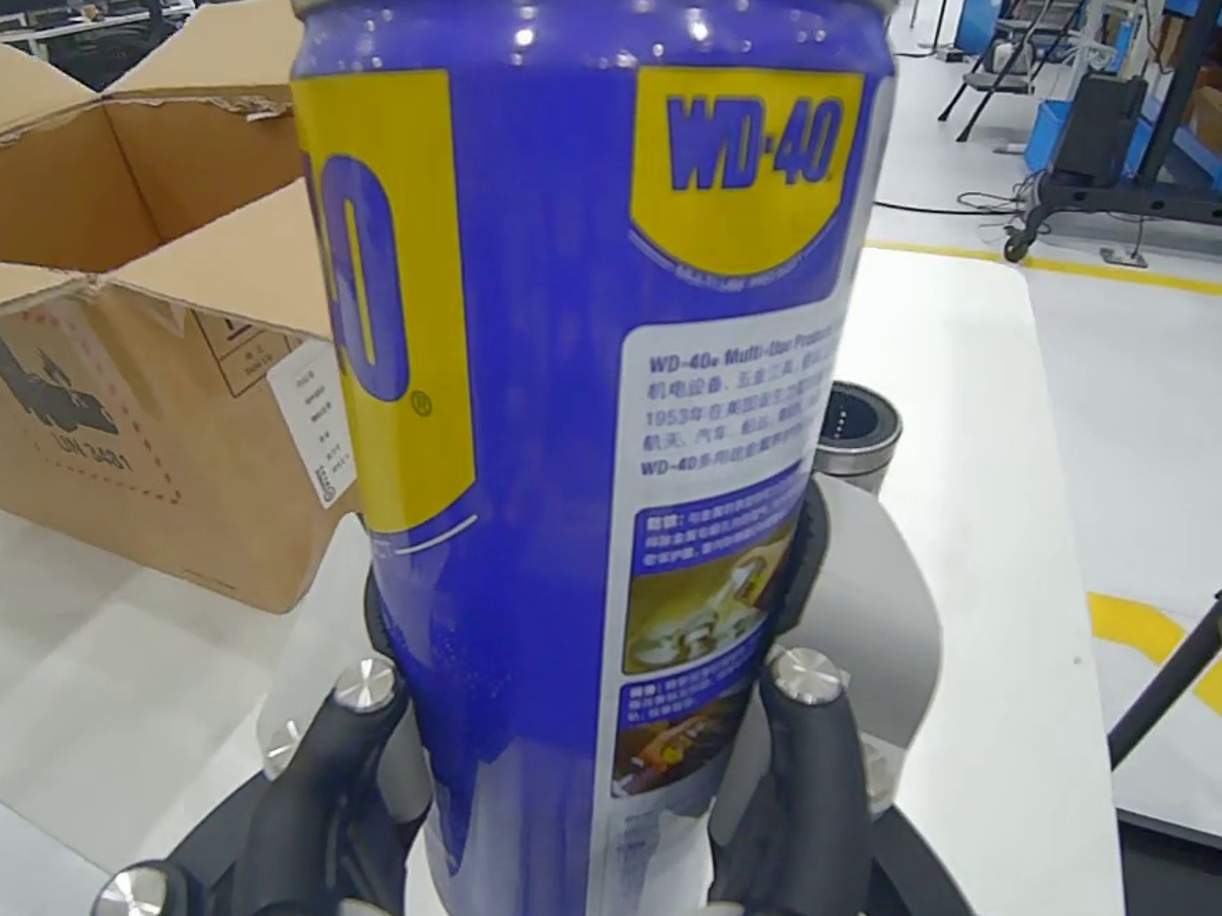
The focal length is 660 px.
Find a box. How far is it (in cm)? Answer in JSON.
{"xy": [75, 295], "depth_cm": 19.4}
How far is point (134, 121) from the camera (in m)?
0.43
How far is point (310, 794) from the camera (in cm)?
7.5
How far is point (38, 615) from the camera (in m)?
0.32
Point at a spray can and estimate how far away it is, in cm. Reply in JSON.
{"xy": [591, 82], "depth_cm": 5.0}
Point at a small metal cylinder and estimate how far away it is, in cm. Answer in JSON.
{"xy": [862, 426], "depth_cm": 27.1}
